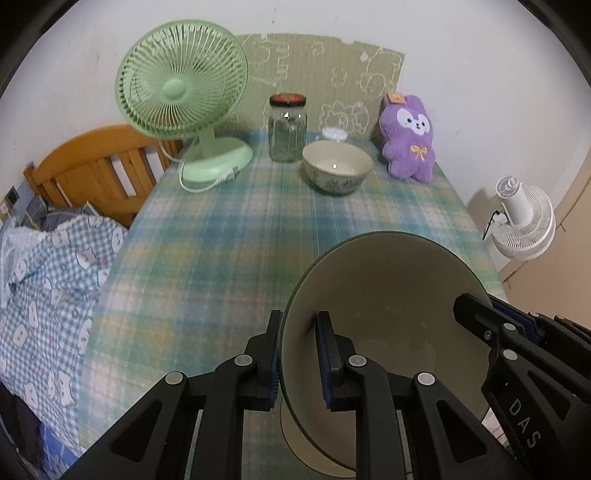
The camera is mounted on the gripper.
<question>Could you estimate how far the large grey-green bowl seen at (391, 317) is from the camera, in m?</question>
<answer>Depth: 0.14 meters.</answer>
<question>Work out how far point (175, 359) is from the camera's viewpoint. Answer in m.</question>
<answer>Point (175, 359) sits about 0.22 meters away.</answer>
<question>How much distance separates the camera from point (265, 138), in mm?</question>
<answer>Point (265, 138) sits about 503 millimeters away.</answer>
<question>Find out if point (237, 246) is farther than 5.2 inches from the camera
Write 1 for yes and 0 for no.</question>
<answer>1</answer>
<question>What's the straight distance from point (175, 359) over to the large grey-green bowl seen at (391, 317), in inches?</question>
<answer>Somewhere around 9 inches.</answer>
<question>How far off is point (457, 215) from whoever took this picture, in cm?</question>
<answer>Roughly 40 centimeters.</answer>
